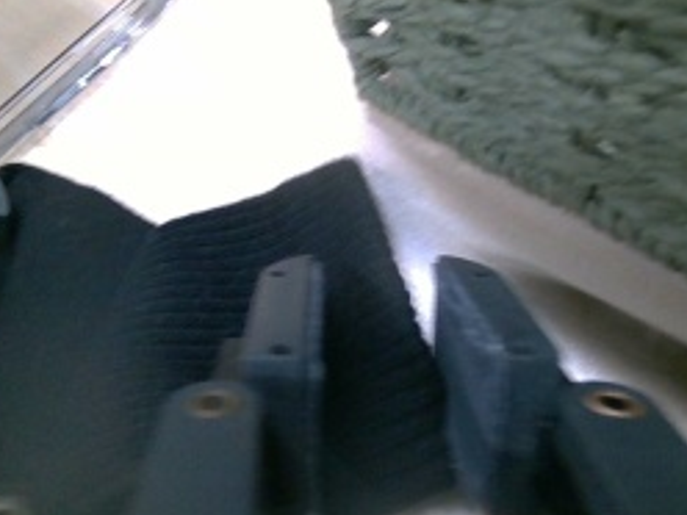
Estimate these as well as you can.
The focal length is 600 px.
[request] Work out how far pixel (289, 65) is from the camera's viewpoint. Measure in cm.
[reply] It's about 16.3 centimetres away.
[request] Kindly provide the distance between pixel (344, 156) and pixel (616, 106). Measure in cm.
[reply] approx 6.6 centimetres
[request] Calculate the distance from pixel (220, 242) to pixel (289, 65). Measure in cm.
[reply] Roughly 6.6 centimetres.
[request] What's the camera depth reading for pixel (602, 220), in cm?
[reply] The depth is 11.0 centimetres.
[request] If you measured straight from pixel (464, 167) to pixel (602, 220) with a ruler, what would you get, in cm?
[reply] Around 3.2 centimetres.
